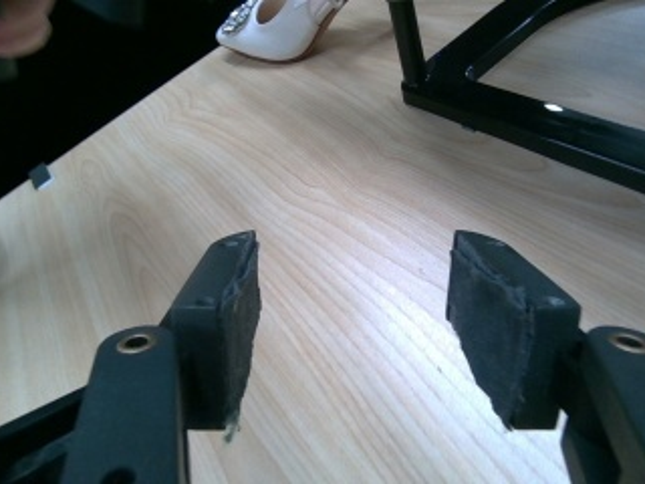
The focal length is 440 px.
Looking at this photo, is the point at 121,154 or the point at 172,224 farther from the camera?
the point at 121,154

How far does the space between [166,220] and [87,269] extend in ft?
0.234

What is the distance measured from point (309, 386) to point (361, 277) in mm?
65

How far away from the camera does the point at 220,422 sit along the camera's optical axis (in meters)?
0.075

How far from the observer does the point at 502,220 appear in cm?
23.6

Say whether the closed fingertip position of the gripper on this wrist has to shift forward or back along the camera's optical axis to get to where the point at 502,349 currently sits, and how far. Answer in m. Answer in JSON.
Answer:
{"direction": "back", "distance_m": 0.033}

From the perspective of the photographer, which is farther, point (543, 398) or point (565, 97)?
point (565, 97)

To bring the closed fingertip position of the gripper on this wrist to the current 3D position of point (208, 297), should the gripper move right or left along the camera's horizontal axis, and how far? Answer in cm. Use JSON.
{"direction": "left", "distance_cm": 2.7}

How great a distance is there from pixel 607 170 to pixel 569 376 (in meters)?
0.197

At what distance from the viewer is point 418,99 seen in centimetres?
31.4

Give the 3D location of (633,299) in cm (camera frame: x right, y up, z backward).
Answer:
(13.4, -2.5, -18.8)

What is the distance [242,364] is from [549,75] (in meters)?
0.300

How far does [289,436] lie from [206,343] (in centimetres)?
15.2

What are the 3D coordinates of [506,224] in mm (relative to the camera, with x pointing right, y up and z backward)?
(98, 9, -233)

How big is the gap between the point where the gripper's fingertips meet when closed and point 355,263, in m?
0.140

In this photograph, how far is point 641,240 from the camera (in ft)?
0.665

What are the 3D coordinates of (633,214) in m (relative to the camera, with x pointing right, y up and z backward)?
(0.151, 0.013, -0.212)

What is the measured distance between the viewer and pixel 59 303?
325 mm

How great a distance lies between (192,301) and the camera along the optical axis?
7.1 cm

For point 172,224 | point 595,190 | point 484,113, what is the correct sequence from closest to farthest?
point 595,190, point 484,113, point 172,224

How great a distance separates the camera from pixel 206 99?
44.8 cm

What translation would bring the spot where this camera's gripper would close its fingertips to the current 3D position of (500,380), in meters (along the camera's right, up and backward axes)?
(0.025, -0.019, 0.031)

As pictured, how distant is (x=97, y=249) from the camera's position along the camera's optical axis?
1.154 feet

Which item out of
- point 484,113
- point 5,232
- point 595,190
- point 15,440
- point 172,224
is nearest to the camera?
point 15,440

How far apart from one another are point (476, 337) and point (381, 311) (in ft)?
0.452

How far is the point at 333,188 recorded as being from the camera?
0.298m

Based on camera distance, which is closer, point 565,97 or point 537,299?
point 537,299
